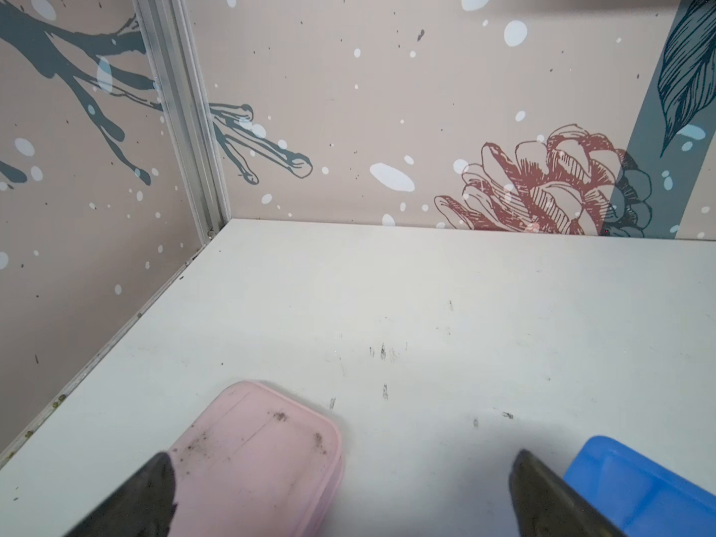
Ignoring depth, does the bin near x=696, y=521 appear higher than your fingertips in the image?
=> no
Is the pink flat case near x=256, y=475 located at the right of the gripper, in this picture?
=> no
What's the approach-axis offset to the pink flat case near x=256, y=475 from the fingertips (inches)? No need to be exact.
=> approximately 2 in
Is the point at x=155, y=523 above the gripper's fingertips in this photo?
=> no
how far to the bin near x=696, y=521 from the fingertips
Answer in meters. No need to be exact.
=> approximately 0.16 m
